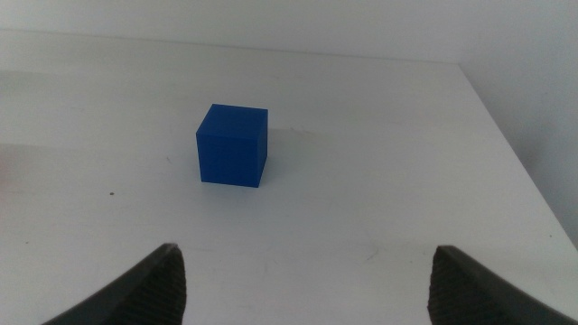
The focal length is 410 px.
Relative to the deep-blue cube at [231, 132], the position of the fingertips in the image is lower.
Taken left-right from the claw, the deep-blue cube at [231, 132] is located 5.6cm to the left.
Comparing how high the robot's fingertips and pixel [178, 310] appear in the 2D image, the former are higher.
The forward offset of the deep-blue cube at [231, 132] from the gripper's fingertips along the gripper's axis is 23.0cm.
